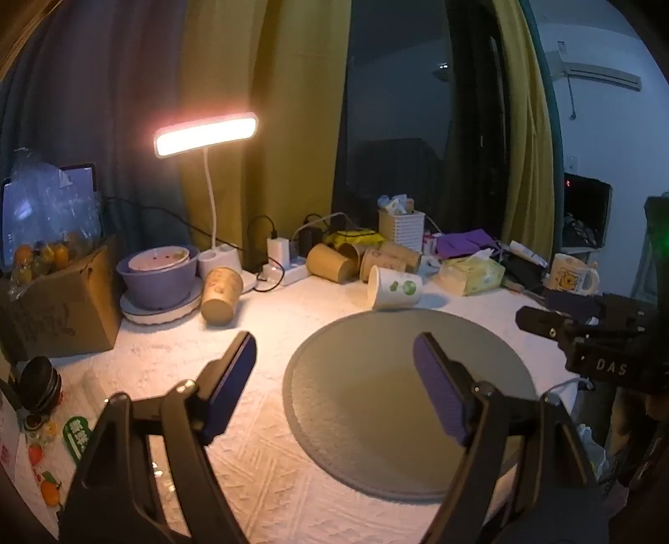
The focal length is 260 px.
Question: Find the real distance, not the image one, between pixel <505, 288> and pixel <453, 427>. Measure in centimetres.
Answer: Around 52.1 centimetres

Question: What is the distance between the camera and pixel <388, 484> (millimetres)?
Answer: Around 151 millimetres

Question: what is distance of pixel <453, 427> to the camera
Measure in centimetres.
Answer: Around 6.6 centimetres

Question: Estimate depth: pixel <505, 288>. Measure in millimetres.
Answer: Around 465 millimetres

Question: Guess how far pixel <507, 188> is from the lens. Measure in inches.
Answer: Around 37.0 inches

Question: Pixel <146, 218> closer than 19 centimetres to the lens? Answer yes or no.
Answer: No

